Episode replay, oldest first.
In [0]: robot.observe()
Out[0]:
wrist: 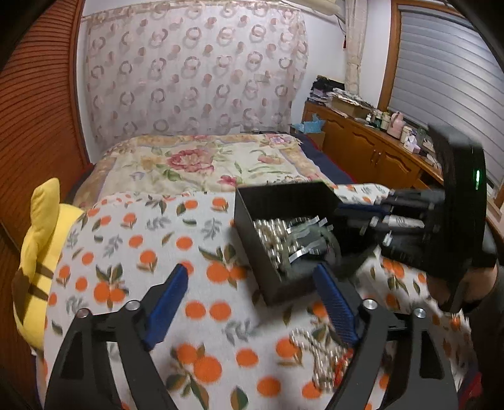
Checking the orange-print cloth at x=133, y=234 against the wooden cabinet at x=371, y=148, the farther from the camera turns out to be the wooden cabinet.
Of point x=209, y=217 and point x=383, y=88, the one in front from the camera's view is point x=209, y=217.
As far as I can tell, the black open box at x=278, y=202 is 0.254m from the camera.
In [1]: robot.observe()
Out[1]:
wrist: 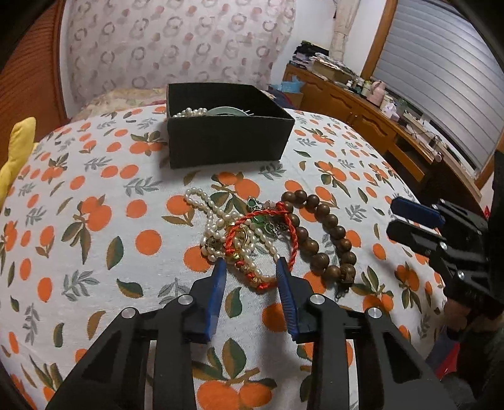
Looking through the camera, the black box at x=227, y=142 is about 0.178m away.
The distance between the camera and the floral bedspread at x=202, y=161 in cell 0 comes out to 0.981m.
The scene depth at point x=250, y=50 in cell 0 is 1.395m.
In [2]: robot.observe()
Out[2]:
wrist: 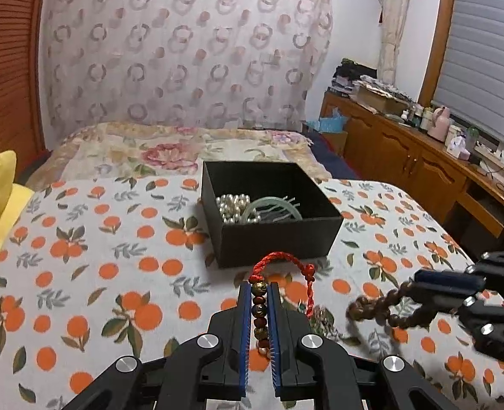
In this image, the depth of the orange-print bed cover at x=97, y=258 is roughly 0.234m.
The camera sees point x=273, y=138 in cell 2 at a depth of 1.467m.
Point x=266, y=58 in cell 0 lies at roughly 1.495m from the camera.
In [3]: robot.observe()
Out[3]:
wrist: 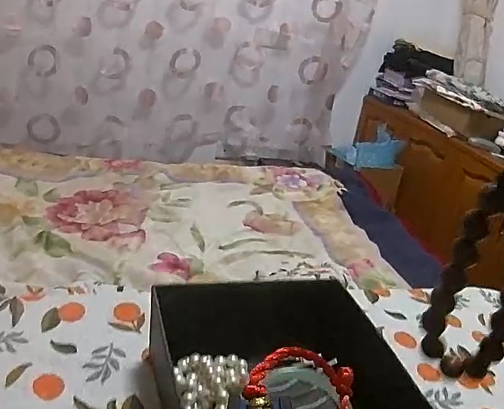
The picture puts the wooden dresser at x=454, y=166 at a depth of 1.692m.
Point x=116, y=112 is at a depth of 1.965m.
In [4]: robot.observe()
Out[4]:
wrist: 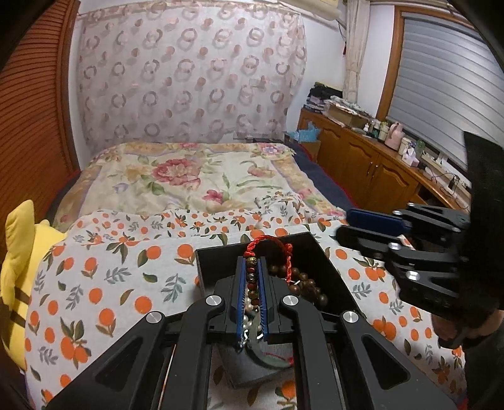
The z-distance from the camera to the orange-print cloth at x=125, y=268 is 0.196m.
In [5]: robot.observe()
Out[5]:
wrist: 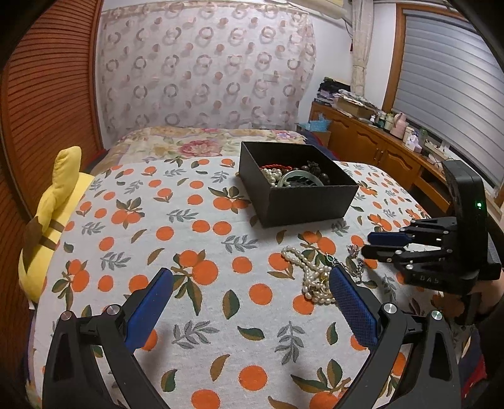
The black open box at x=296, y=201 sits 0.208m from the camera.
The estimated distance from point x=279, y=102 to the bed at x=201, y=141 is 1.274m.
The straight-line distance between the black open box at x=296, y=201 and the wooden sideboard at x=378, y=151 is 1.545m.
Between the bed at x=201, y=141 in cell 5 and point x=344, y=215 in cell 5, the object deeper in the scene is the bed at x=201, y=141 in cell 5.
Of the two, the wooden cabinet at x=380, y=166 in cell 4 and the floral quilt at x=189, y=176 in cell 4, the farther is the wooden cabinet.
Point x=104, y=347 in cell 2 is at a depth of 0.161m.
